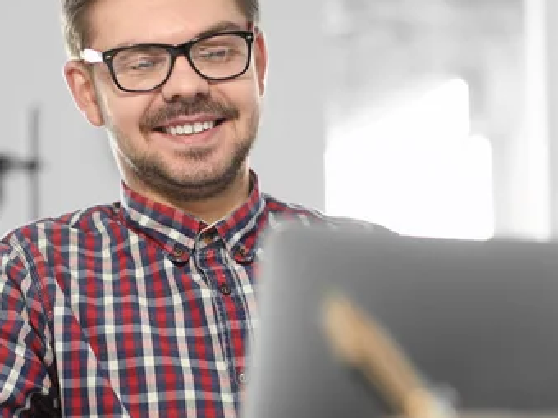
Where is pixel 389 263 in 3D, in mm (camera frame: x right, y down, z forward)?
(56, 28, 643)

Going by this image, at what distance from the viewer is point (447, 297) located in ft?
2.12

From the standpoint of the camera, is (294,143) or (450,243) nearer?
(450,243)

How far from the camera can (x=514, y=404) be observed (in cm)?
62

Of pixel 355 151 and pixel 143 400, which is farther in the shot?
pixel 355 151

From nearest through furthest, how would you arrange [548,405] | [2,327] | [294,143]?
[548,405] → [2,327] → [294,143]

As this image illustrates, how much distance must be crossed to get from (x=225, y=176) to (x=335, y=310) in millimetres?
912

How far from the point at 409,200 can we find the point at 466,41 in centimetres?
71

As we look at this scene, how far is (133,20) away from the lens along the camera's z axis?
1.49 meters

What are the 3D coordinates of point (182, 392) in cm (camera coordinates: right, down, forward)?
(-11, 20, 138)

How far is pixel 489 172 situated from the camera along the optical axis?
4948 mm

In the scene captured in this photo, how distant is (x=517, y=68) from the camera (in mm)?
5002

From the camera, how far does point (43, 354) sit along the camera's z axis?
1.37 metres

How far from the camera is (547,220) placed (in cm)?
490

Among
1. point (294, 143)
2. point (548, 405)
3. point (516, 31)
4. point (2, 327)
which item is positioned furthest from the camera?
point (516, 31)

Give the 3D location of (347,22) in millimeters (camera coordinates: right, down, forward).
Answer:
(260, -717, 4855)

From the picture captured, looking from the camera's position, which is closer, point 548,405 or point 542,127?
point 548,405

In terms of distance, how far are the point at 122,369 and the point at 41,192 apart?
2571mm

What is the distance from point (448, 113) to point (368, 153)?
38cm

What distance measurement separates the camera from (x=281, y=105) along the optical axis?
4.23 meters

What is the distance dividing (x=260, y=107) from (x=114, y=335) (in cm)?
36

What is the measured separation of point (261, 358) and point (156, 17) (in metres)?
0.91

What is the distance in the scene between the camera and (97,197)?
393 centimetres
